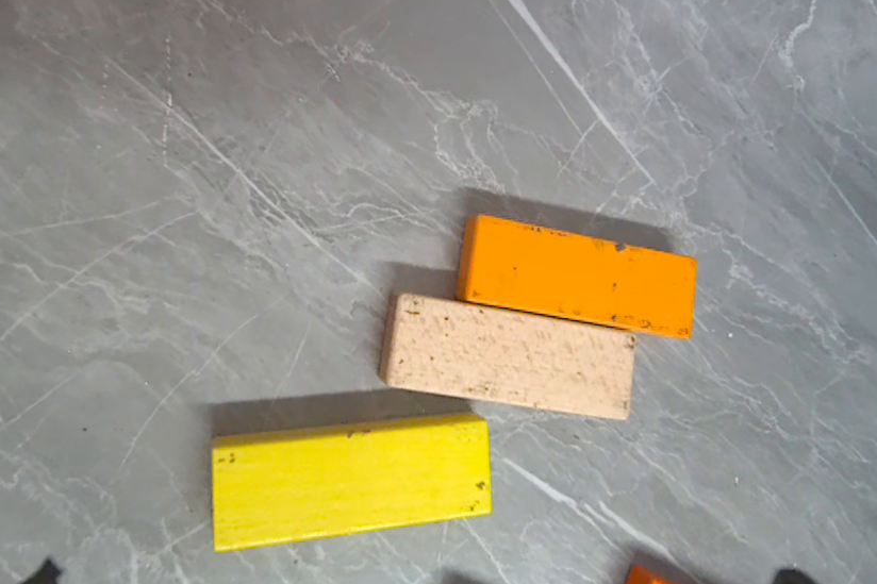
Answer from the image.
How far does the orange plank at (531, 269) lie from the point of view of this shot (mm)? 246 mm
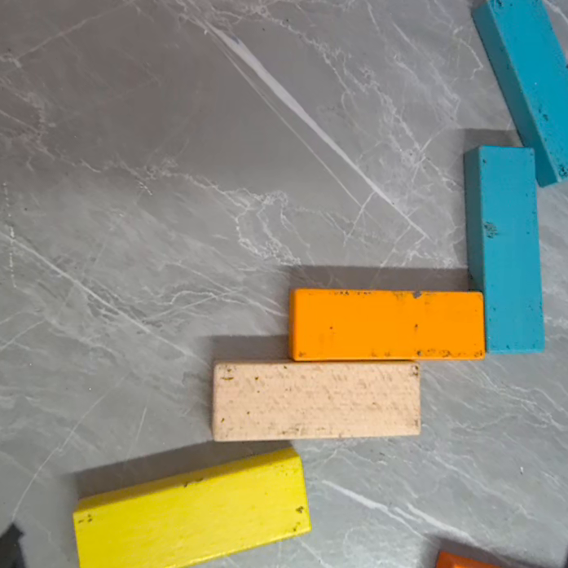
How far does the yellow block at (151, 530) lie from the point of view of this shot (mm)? 208 mm
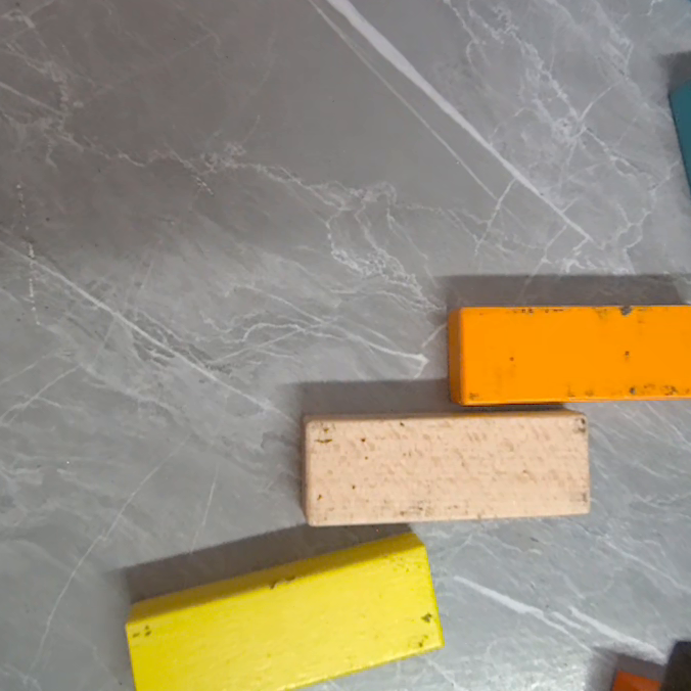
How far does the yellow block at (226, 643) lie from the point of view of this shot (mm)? 193 mm
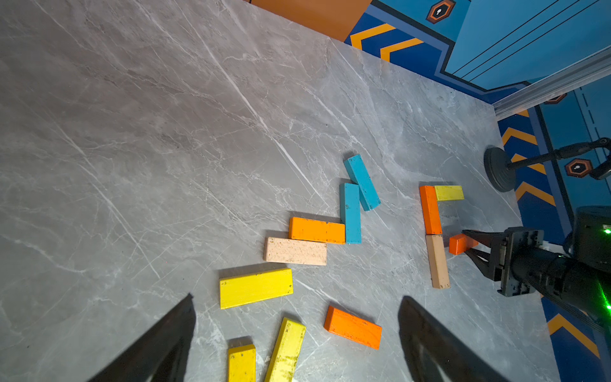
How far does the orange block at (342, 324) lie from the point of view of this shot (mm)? 290 mm
